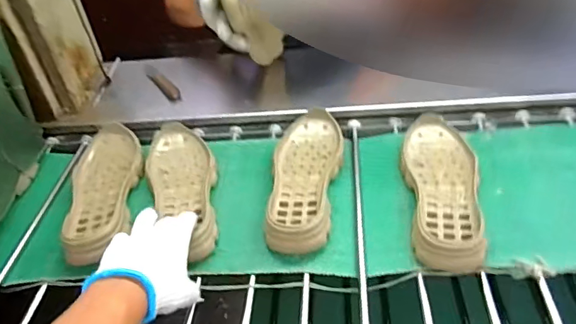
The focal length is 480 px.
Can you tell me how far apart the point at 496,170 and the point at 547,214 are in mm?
97

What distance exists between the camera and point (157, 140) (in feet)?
2.641

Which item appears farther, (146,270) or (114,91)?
(114,91)

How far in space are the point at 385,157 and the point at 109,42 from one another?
1.910 metres

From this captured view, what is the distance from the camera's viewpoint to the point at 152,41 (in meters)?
2.334

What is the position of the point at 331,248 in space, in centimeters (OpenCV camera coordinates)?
(5.8, 11.5, 63.8)

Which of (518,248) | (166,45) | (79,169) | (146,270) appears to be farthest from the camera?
(166,45)

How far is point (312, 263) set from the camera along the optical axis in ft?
2.027

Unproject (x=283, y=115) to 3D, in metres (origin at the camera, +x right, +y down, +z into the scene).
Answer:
(-0.008, -0.079, 0.809)

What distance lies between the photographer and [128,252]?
1.731ft

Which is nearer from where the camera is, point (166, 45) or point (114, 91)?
point (114, 91)

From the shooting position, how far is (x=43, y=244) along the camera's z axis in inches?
27.78

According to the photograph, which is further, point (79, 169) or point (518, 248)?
point (79, 169)

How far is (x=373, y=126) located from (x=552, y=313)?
0.400 metres

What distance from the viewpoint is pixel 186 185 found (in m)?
0.730

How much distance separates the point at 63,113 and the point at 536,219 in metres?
0.794

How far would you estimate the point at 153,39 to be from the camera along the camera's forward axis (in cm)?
233.8

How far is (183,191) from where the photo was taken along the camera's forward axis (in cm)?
71.5

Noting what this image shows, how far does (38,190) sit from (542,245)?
0.766 m

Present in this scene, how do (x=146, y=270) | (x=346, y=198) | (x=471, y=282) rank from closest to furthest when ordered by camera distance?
1. (x=146, y=270)
2. (x=346, y=198)
3. (x=471, y=282)

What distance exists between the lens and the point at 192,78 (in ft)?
3.364

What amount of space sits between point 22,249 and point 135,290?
35.6cm

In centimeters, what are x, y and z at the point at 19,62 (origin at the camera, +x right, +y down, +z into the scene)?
(-44.8, -16.6, 80.2)
